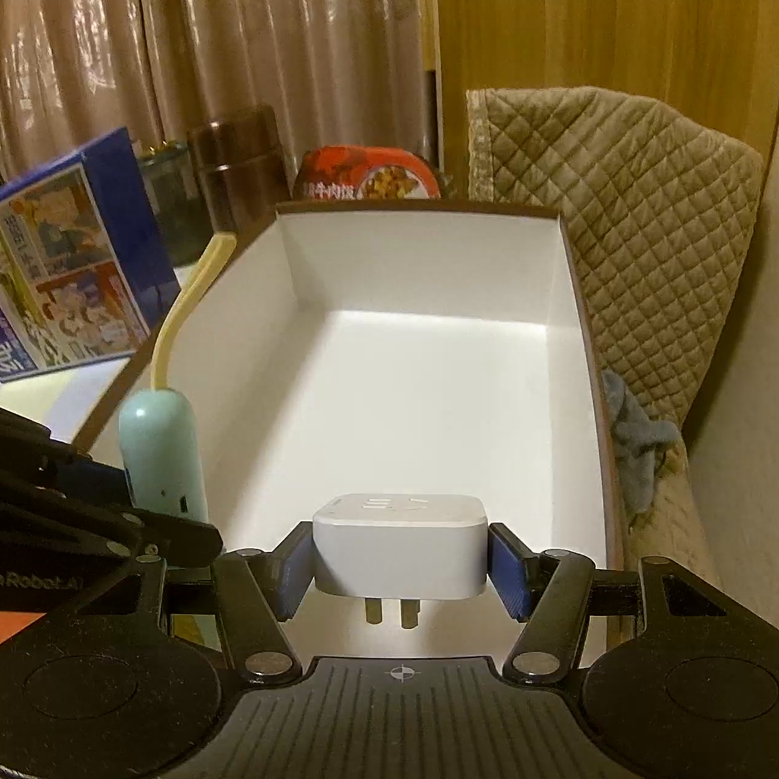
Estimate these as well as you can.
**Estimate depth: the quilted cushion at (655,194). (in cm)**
46.3 centimeters.

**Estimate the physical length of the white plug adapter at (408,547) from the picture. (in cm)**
I make the white plug adapter at (408,547) about 4.8 centimeters.

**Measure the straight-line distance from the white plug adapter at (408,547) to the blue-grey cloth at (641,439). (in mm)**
I get 562 millimeters.

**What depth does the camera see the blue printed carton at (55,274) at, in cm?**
Around 33.3 centimeters.

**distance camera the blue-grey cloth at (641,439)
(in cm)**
Close to 57.3 centimeters.

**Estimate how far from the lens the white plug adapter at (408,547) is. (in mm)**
That's 120 millimeters.

